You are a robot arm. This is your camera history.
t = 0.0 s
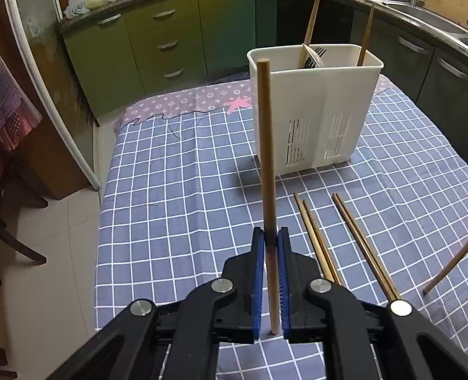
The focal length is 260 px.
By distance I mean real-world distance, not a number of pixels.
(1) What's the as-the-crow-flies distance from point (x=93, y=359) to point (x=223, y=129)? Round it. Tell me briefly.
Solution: Looks like 0.39 m.
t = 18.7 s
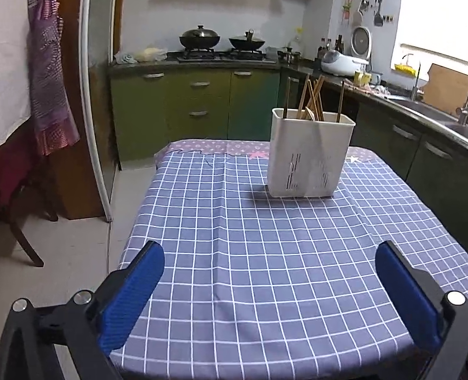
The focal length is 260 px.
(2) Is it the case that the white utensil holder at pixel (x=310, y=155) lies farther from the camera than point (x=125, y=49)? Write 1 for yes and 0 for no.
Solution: 0
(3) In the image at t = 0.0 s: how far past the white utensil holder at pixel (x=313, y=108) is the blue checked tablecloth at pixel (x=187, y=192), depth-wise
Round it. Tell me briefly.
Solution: 0.09 m behind.
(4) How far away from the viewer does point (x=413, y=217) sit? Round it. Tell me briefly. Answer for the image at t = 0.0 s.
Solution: Somewhere near 0.28 m.
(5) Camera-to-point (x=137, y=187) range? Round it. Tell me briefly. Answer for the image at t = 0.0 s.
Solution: Close to 0.36 m.
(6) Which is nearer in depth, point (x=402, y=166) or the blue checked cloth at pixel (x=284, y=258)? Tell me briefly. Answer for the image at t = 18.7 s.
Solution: That would be the blue checked cloth at pixel (x=284, y=258).
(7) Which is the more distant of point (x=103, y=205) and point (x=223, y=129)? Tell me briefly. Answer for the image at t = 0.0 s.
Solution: Point (x=223, y=129), it's more distant.
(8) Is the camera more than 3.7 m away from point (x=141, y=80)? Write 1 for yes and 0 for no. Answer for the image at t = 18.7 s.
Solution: 0
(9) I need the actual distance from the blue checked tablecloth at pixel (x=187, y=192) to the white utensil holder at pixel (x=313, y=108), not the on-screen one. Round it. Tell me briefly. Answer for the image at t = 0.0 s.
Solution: approx 0.19 m
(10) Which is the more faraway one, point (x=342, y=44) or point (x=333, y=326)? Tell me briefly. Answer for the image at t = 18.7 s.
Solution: It's point (x=342, y=44).
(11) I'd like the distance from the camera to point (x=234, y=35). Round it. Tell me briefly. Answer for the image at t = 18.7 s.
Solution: Roughly 2.05 m.
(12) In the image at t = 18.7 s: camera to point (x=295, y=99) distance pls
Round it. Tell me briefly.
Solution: Maybe 1.71 m.
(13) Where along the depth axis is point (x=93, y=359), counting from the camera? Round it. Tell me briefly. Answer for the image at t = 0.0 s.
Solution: Its depth is about 0.05 m.
